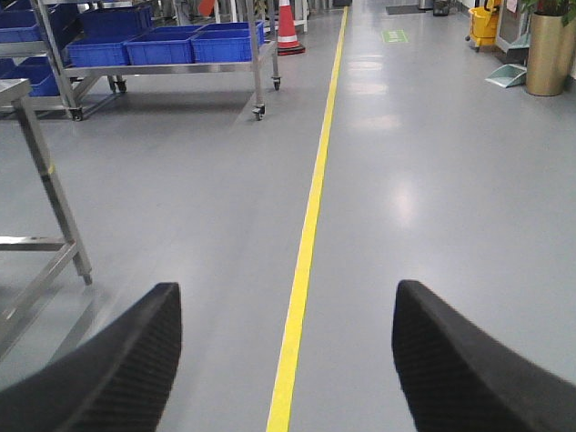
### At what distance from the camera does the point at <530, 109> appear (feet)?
about 9.7 feet

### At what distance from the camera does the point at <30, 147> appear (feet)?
about 4.7 feet

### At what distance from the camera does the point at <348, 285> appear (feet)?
about 4.7 feet

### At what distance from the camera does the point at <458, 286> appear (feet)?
about 4.6 feet

